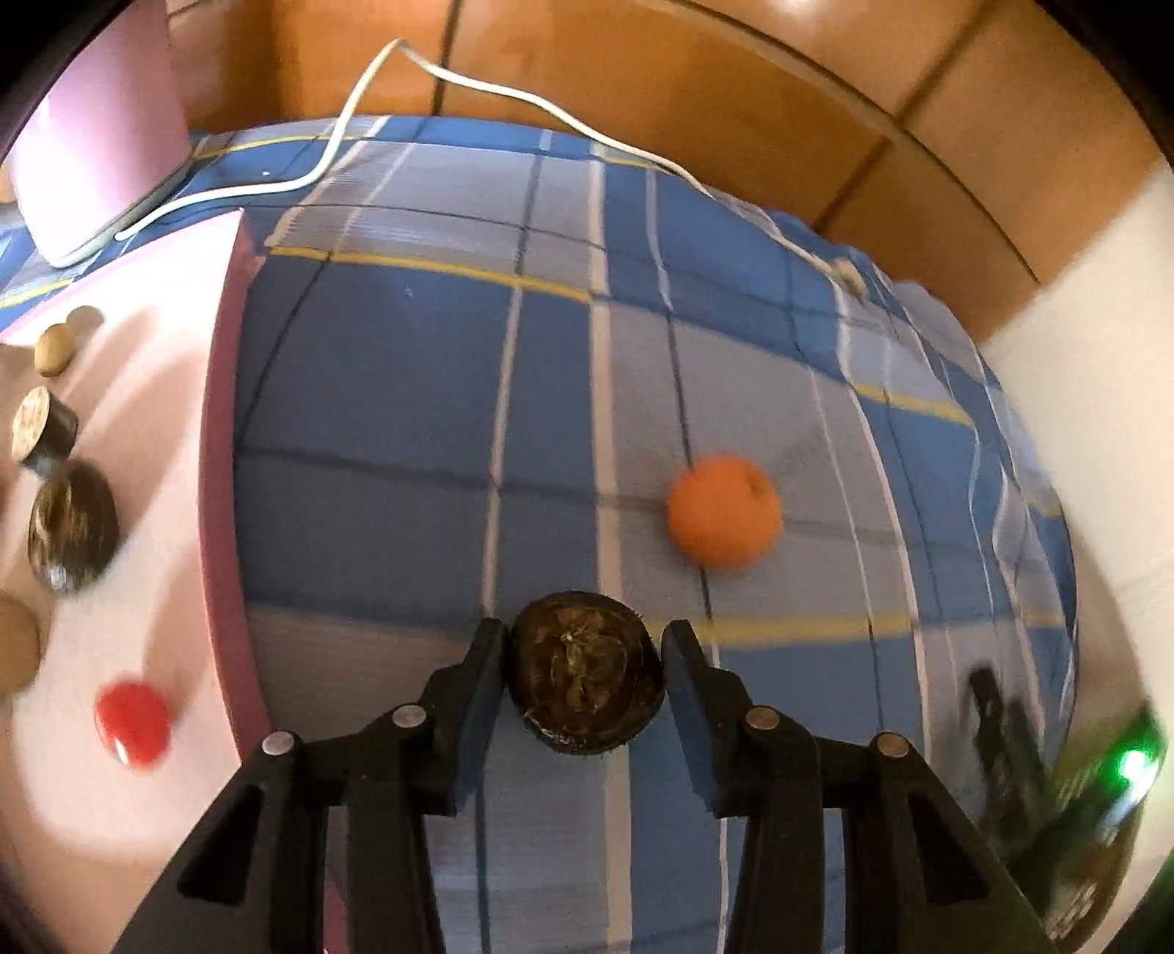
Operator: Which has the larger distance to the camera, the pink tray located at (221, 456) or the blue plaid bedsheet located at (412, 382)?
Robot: The blue plaid bedsheet, I'd say.
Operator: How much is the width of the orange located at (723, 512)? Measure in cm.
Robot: About 4.0cm.
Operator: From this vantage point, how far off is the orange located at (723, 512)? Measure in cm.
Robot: Depth: 13.9cm.
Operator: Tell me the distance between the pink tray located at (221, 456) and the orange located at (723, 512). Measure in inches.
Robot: The distance is about 6.3in.
